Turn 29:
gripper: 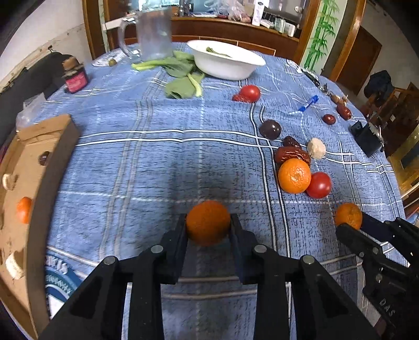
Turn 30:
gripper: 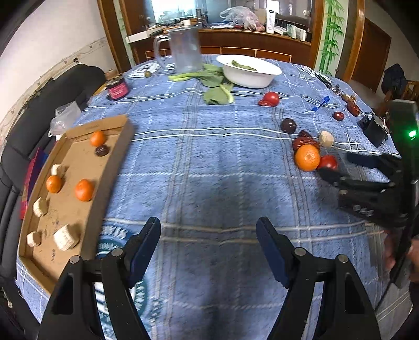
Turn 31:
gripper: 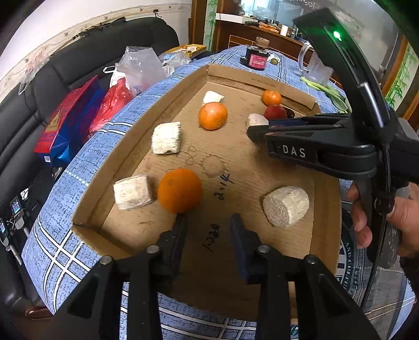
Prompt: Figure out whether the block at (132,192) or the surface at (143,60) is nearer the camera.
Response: the block at (132,192)

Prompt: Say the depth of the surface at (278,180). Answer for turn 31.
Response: approximately 15.8 centimetres

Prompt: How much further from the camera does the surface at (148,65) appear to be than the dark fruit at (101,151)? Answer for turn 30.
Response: approximately 23.3 centimetres

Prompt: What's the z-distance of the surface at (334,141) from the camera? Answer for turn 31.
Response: approximately 6.3 centimetres

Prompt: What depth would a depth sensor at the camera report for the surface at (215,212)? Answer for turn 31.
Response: approximately 13.5 centimetres

